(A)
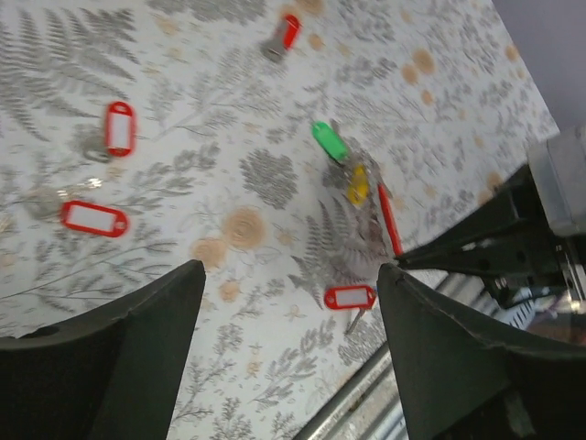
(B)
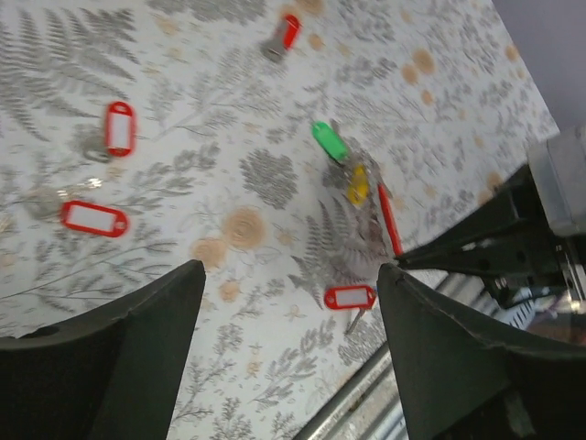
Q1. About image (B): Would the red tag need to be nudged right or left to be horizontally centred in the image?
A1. right

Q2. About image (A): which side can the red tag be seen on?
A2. left

